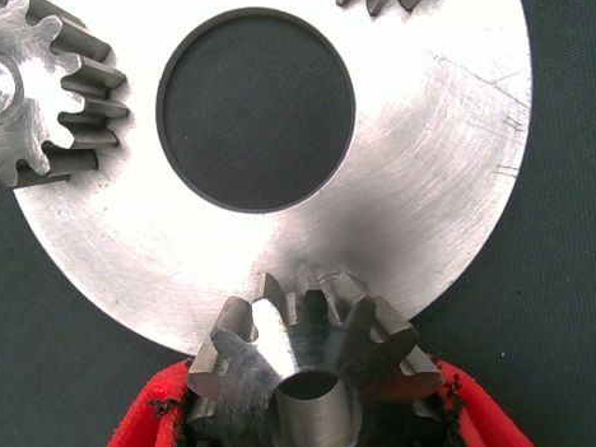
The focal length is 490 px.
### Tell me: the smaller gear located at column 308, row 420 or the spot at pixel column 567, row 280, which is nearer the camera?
smaller gear located at column 308, row 420

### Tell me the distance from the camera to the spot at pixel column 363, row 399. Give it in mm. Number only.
75

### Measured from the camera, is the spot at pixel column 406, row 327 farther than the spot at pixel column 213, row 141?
No.

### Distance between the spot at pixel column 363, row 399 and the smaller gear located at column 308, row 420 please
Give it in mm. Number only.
13

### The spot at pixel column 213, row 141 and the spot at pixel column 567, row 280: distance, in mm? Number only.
107

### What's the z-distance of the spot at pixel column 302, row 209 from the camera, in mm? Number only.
130

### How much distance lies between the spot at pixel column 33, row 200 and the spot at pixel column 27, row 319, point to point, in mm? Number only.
39

